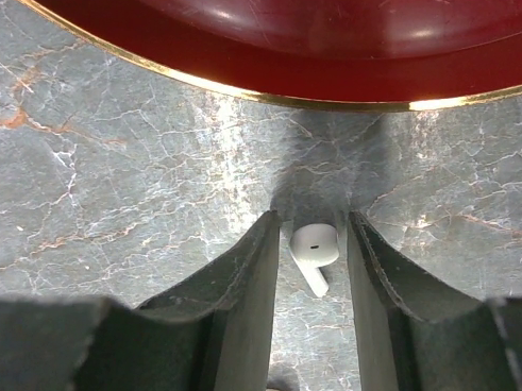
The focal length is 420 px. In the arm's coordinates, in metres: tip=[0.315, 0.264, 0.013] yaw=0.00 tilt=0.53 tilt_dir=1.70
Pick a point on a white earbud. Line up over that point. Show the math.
White earbud: at (314, 248)
Going straight down, the gripper lands at: (312, 219)
Gap right in the image ≈ 0.000 m
Gap up in the image ≈ -0.009 m
Image right, in the arm's axes = (cos(yaw), sin(yaw)) = (cos(0.00), sin(0.00)) = (1.000, 0.000)
Image up, in the arm's axes = (-sin(yaw), cos(yaw)) = (0.000, 1.000)
Move = gap right × image right + gap up × image up = 0.000 × (1.000, 0.000) + (-0.009) × (0.000, 1.000) = (0.000, -0.009) m
Goal = tip + move = (0.315, 0.264) + (0.000, -0.009) = (0.315, 0.255) m
Length of the move = √(0.000² + (-0.009)²) = 0.009 m
Lined up to begin with (within 0.02 m)? 0.009 < 0.02, so yes
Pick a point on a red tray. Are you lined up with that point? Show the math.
Red tray: at (385, 9)
Going straight down, the gripper lands at: (312, 219)
Gap right in the image ≈ 0.022 m
Gap up in the image ≈ 0.071 m
Image right, in the arm's axes = (cos(yaw), sin(yaw)) = (cos(0.00), sin(0.00)) = (1.000, 0.000)
Image up, in the arm's axes = (-sin(yaw), cos(yaw)) = (0.000, 1.000)
Move = gap right × image right + gap up × image up = 0.022 × (1.000, 0.000) + 0.071 × (0.000, 1.000) = (0.022, 0.071) m
Goal = tip + move = (0.315, 0.264) + (0.022, 0.071) = (0.337, 0.335) m
Length of the move = √(0.022² + 0.071²) = 0.074 m
Lined up (within 0.02 m)? 0.074 ≥ 0.02, so no
